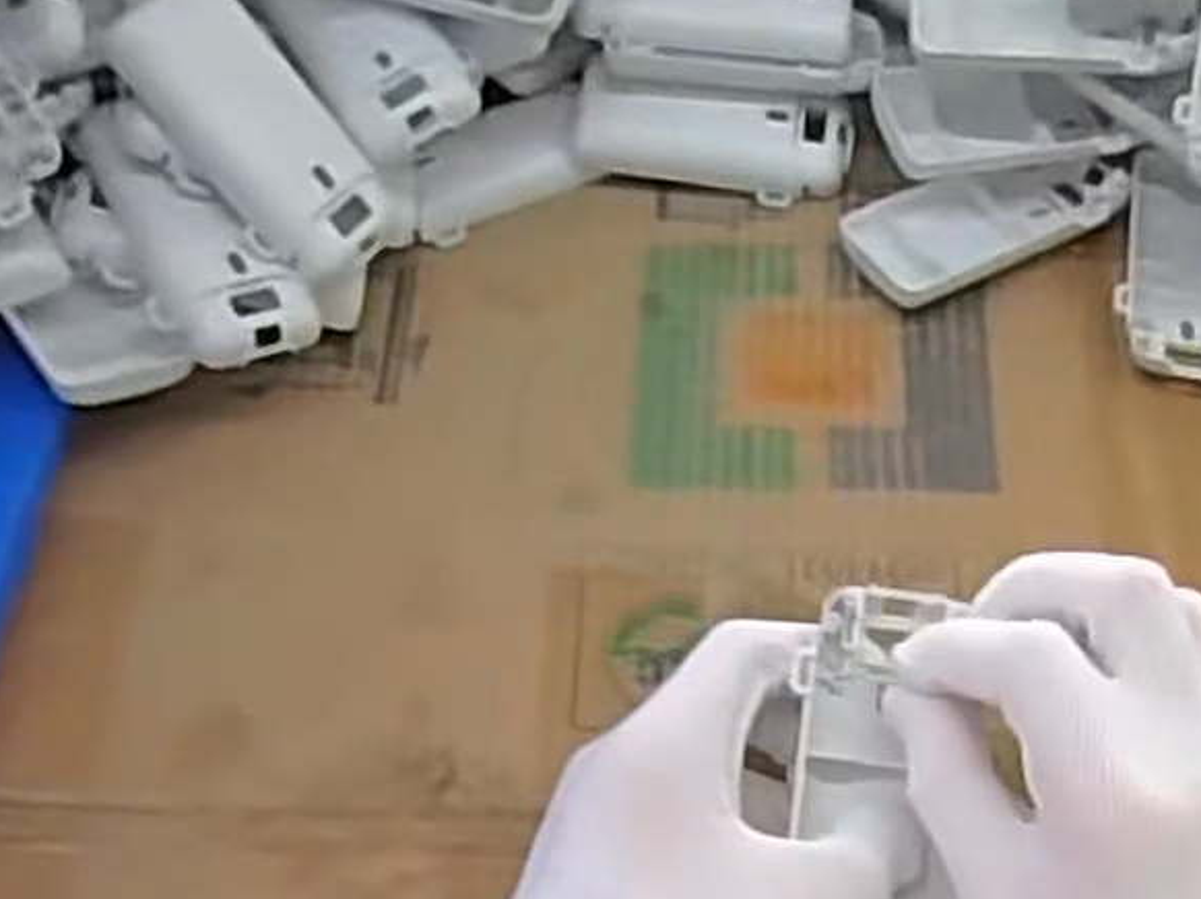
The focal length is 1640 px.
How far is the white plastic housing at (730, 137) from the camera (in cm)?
58.1
